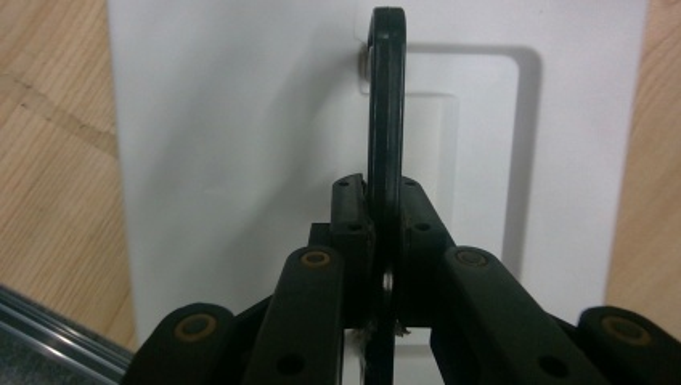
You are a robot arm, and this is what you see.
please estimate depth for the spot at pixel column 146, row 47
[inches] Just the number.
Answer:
5.5
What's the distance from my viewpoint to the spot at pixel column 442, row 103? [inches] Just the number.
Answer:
5.2
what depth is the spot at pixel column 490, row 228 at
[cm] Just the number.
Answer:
15.2
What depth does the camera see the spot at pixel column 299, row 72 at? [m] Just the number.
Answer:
0.143
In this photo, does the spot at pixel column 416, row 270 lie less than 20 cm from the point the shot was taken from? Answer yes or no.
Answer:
Yes
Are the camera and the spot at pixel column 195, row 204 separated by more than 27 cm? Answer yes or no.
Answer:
No
